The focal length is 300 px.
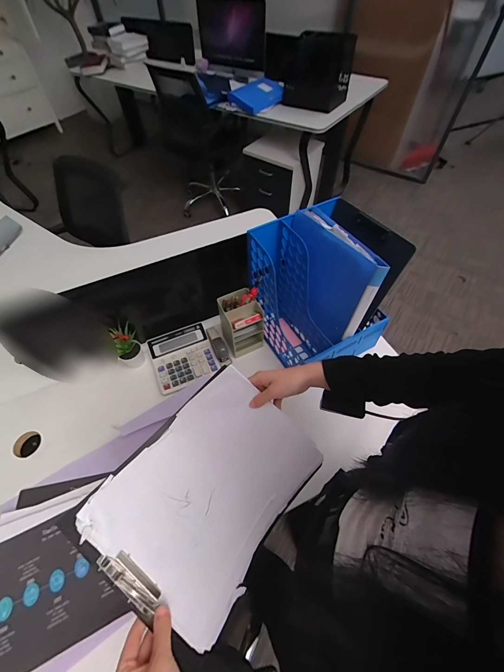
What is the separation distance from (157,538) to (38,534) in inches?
14.12

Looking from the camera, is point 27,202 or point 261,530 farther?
point 27,202

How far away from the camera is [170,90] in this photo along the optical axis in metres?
1.670

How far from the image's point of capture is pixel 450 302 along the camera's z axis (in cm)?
181.5

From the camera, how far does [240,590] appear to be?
0.391 meters

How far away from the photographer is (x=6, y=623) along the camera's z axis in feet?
1.626

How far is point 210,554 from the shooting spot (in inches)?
15.83

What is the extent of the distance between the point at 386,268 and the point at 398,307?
4.554 feet

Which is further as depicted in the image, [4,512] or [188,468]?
[4,512]

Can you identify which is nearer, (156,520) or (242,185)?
(156,520)

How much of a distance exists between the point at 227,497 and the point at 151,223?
2.209 meters

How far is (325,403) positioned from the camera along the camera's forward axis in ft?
1.603

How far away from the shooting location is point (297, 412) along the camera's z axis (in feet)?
1.935

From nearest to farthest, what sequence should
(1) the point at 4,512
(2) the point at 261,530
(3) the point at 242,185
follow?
(2) the point at 261,530, (1) the point at 4,512, (3) the point at 242,185

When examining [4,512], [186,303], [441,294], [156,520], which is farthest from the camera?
[441,294]

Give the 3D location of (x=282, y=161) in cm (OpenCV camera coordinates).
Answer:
(18.8, -106.4, 180.7)

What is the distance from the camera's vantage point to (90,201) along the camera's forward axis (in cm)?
114.7

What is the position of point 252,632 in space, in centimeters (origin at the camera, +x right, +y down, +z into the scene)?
(0.1, 95.3, 95.0)

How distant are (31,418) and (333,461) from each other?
692 mm

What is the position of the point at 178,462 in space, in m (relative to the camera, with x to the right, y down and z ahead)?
(-0.111, 0.190, 0.445)

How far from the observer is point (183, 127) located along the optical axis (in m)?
1.791

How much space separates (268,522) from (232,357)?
415 mm

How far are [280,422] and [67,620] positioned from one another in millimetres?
495
